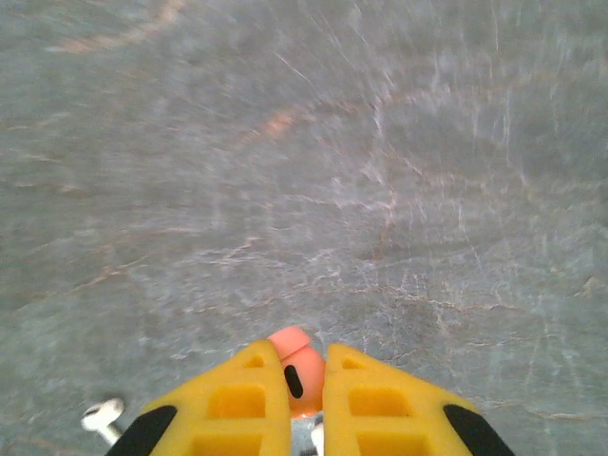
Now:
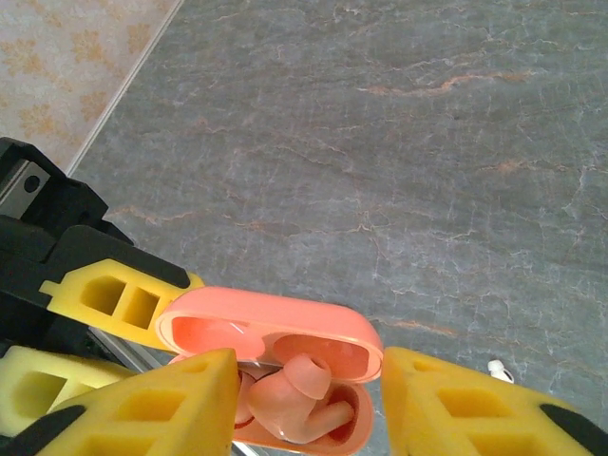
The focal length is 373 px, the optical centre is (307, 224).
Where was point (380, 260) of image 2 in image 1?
[144, 315]
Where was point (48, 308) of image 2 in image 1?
moved
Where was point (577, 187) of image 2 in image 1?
[374, 134]
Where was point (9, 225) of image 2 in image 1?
moved
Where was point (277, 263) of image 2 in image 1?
[16, 354]
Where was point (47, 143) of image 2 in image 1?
out of view
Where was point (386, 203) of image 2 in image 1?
[131, 226]
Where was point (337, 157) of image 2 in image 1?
[50, 170]
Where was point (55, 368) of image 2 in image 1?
moved
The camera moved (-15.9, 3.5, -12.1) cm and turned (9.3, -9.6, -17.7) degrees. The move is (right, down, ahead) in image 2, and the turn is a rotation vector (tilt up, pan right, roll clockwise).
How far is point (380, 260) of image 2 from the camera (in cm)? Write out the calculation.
Same point in image 1: (144, 315)
Lens distortion: small
Without the rotation = (144, 315) rotated by (-9.3, 9.6, 17.7) degrees = (180, 329)
Parallax in x = 180 − 380 = -200 px
Pixels from centre = 180 − 307 = -127 px
Depth = (focal length × move right − pixels from centre × move ahead) / parallax = (373 × (-15.9) − (-127) × (-12.1)) / (-200) = (-5930.7 − 1536.7) / (-200) = -7467.4 / (-200) = 37.3 cm
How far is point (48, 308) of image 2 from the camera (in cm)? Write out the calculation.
Same point in image 1: it moved, so can't triangulate
Depth ≈ 10.6 cm
